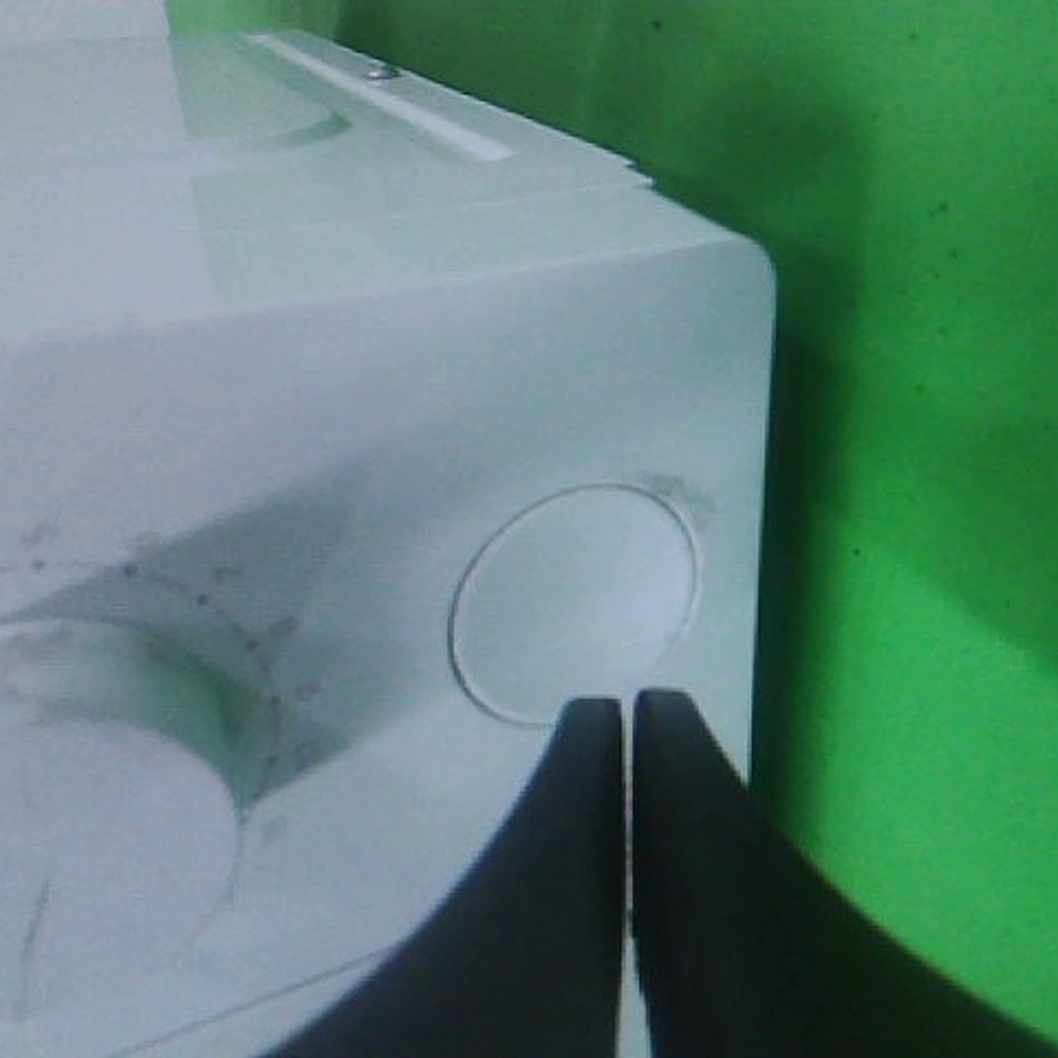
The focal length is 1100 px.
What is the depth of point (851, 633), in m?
0.158
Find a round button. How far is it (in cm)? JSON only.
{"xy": [571, 602], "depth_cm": 13.7}
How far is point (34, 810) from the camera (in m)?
0.104
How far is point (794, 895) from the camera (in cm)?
8.0
